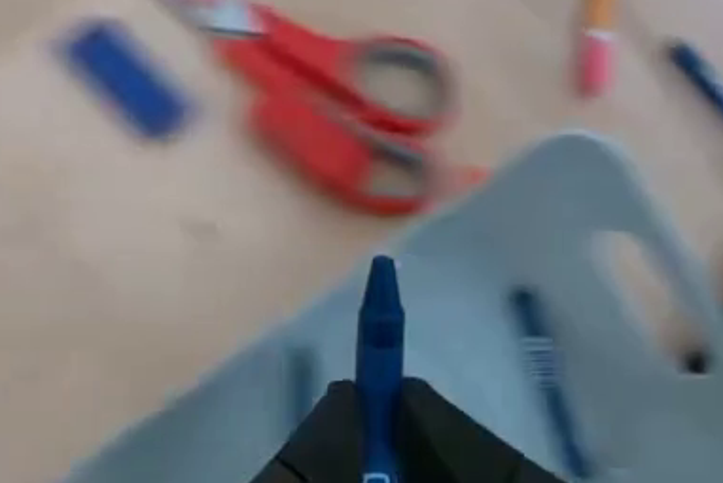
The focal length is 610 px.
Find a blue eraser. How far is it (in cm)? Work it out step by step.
Pixel: (125, 72)
Edges: (77, 26), (175, 134)
Apparent size = √((175 - 77)² + (134 - 26)²) = 146 px
Physical size ≈ 5.3 cm
Distance from the camera = focal length · physical size / apparent size = 610 · 5.3 / 146 = 22.1 cm
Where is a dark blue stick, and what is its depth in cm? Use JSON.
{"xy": [551, 383], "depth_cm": 26.2}
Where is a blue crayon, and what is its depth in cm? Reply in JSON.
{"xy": [377, 326], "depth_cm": 9.8}
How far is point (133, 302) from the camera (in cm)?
22.0
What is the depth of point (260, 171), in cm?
23.7
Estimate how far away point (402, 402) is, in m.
0.09
